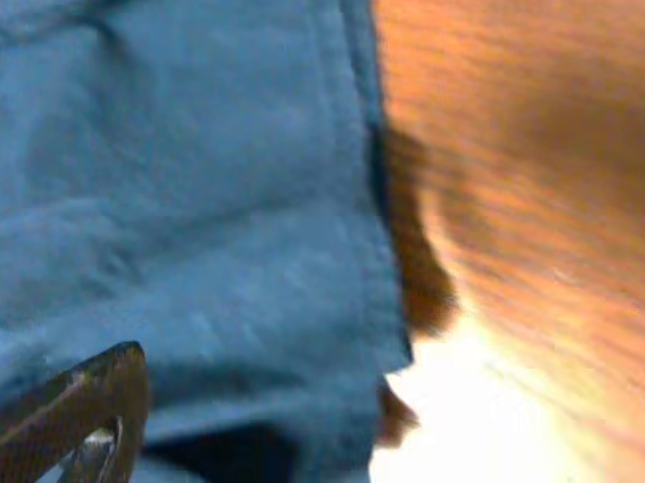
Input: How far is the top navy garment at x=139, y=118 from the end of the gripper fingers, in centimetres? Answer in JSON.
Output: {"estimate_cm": 17.0}
